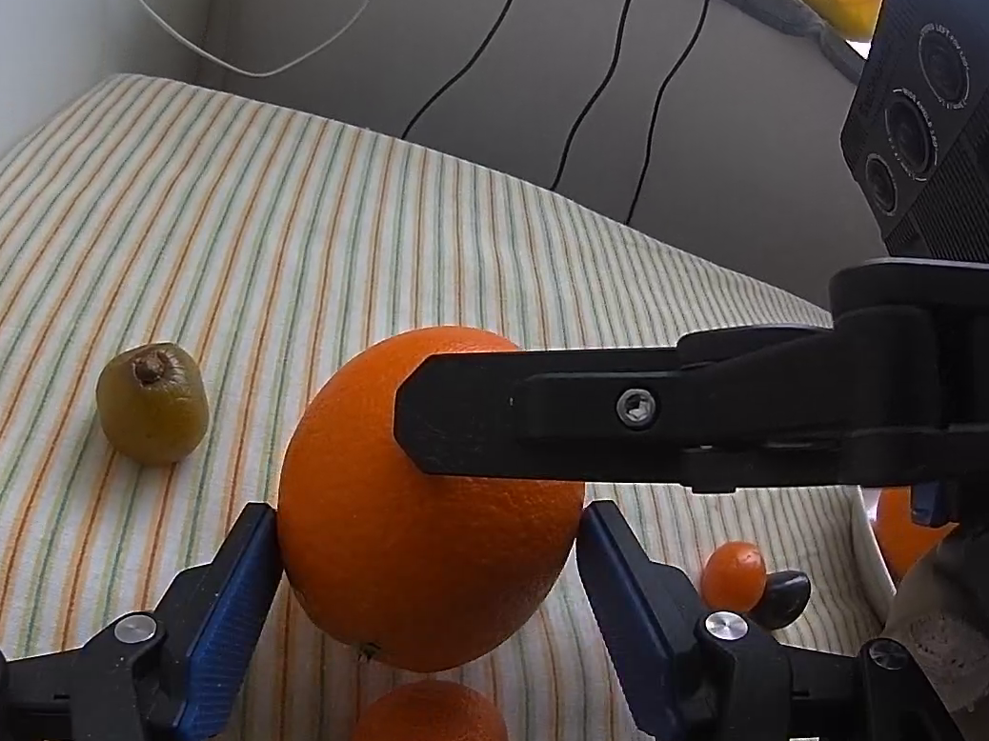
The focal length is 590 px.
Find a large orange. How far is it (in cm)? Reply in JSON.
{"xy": [423, 570], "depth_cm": 9.1}
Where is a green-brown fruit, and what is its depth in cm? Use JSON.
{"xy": [153, 408], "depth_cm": 14.0}
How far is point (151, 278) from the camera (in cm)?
19.2
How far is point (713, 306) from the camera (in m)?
0.320
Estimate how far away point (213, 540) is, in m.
0.145
